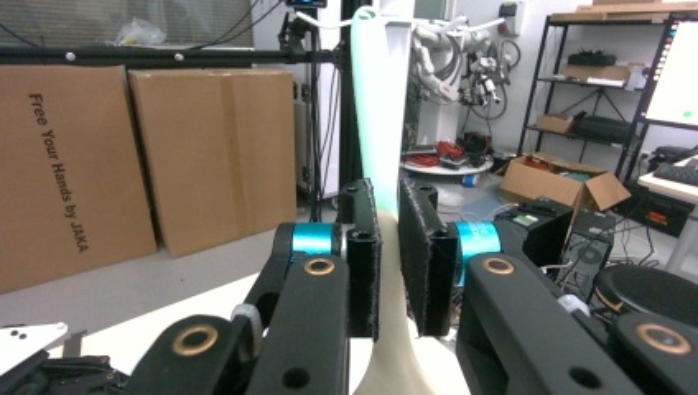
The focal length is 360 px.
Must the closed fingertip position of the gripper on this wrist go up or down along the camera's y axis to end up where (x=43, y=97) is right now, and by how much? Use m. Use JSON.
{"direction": "up", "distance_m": 0.395}

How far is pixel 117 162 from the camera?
5.310ft

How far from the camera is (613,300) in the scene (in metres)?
0.909

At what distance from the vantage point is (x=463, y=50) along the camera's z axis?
2685 millimetres

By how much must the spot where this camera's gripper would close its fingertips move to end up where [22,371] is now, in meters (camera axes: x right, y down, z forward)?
(-0.281, 0.139, 0.186)

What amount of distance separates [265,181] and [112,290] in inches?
34.88

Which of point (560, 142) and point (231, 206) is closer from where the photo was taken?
point (231, 206)

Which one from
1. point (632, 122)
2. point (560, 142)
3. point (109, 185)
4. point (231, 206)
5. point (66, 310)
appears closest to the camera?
point (66, 310)

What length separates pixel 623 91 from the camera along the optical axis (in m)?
2.402

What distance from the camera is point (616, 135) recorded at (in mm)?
2379

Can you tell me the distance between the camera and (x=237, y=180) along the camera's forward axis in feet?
6.242

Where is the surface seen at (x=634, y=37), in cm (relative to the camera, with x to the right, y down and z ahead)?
(184.2, -103.1, 228.8)

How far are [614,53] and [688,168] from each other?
1.559 metres

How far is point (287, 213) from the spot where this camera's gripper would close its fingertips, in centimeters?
210.0

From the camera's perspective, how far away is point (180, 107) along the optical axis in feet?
5.322

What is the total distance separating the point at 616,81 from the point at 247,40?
2367 mm

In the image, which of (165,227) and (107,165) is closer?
(107,165)

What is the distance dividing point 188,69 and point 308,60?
0.855 meters

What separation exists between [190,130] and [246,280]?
1238mm

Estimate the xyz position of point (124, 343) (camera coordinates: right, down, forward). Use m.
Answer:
(-0.333, 0.217, 0.527)

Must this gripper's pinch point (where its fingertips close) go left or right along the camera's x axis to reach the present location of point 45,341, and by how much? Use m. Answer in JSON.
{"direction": "left", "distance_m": 0.263}

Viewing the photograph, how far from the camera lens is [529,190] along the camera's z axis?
2.396 meters

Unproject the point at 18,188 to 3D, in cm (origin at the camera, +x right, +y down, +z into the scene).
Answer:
(-133.3, -3.5, 143.8)

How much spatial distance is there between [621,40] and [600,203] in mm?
1128

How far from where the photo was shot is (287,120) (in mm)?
1970

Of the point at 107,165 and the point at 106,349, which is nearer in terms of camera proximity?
the point at 106,349

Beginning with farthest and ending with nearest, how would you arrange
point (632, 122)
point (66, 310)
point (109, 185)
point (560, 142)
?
point (560, 142), point (632, 122), point (109, 185), point (66, 310)
